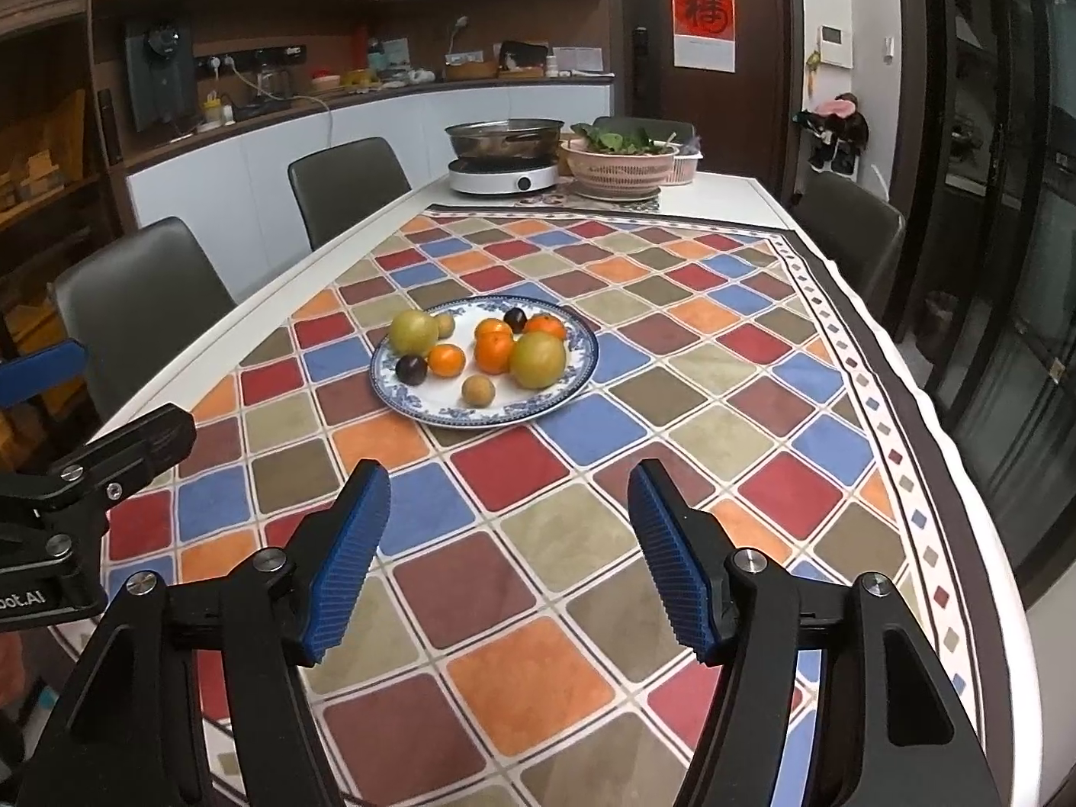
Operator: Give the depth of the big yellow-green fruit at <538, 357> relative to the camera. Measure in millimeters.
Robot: Maybe 392 millimeters.
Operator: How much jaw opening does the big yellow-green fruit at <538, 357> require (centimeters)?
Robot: Something like 4.8 centimeters.
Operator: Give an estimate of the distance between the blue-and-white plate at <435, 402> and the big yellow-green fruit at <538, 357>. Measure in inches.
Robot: I'd say 3.8 inches.
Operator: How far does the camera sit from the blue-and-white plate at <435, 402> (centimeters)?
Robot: The blue-and-white plate at <435, 402> sits about 40.1 centimeters away.
